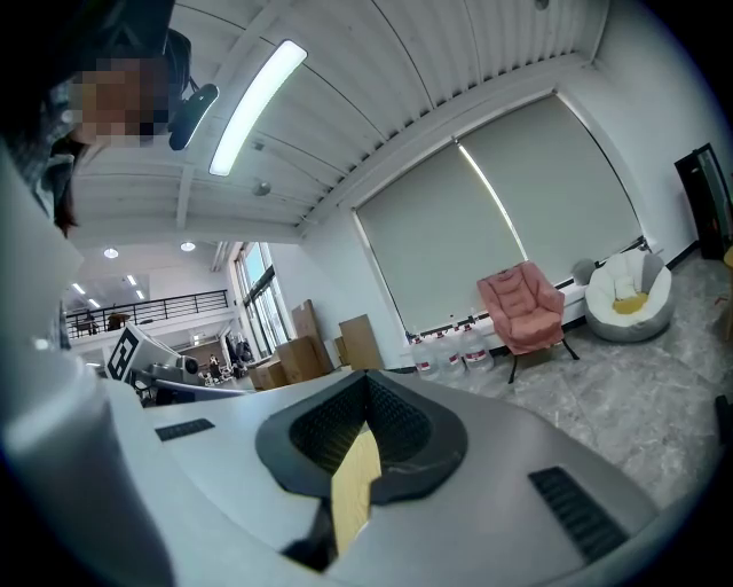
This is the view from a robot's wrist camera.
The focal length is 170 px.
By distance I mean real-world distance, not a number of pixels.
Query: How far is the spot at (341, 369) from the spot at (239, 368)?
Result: Going straight from the spot at (341, 369) to the spot at (239, 368) covers 17.2 feet.
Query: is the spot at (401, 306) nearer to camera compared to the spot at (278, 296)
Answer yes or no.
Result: yes
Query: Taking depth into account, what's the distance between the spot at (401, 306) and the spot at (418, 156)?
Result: Taking depth into account, the spot at (401, 306) and the spot at (418, 156) are 6.6 feet apart.
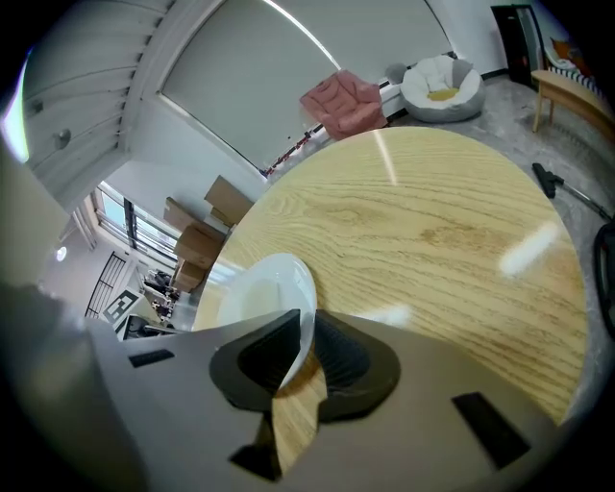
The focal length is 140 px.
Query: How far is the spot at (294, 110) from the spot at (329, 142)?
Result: Going straight from the spot at (294, 110) to the spot at (329, 142) covers 1.9 feet.
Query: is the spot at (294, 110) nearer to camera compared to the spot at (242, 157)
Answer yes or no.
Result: yes
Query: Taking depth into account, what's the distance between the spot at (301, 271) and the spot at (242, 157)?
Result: Taking depth into account, the spot at (301, 271) and the spot at (242, 157) are 7.8 feet apart.
